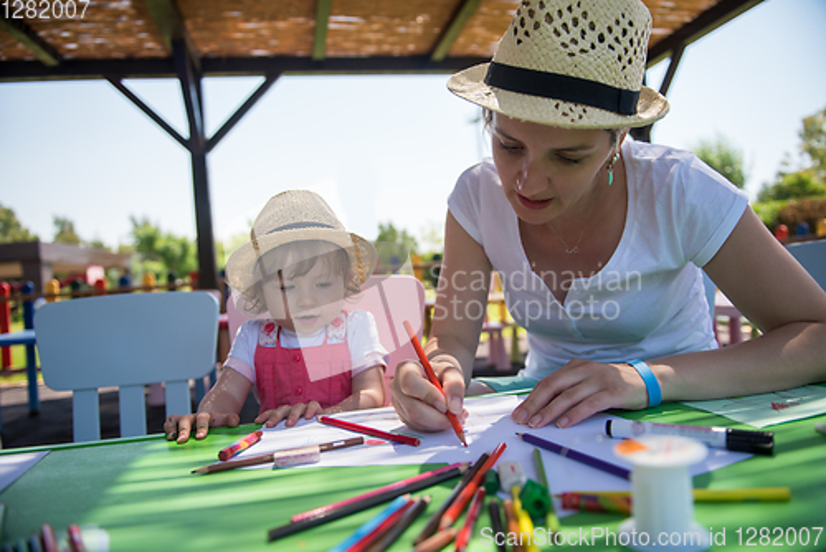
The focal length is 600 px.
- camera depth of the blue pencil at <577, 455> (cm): 50
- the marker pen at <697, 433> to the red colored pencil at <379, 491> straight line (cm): 28
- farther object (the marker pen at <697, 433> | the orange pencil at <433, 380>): orange pencil
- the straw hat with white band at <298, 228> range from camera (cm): 86
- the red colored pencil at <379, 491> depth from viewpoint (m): 0.46
